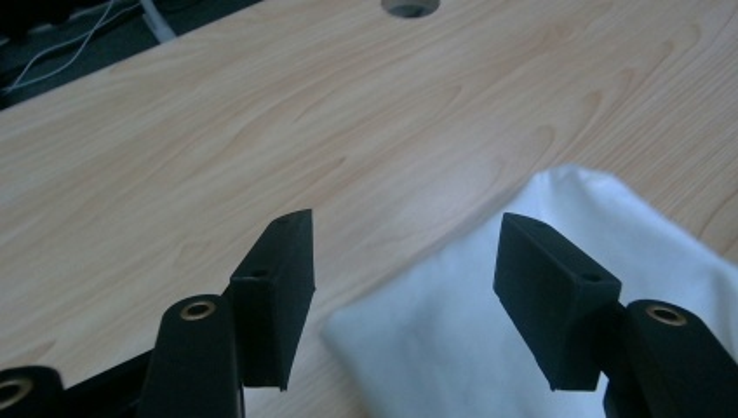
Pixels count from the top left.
the point at (x=429, y=176) depth value	22 centimetres
the point at (x=472, y=56) → the point at (x=608, y=194) length	14 centimetres
the point at (x=627, y=216) z distance from camera	20 centimetres
measured depth of the point at (x=472, y=56)	28 centimetres
the point at (x=204, y=323) camera range	6 centimetres
the point at (x=608, y=194) distance to camera	21 centimetres
